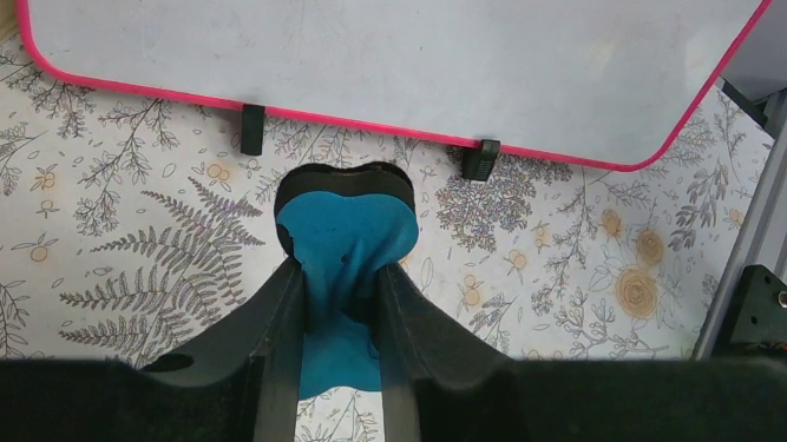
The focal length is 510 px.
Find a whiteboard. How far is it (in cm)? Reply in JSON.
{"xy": [531, 27], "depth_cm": 29.8}
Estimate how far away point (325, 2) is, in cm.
27.5
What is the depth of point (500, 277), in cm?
35.5
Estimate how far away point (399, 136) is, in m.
0.335
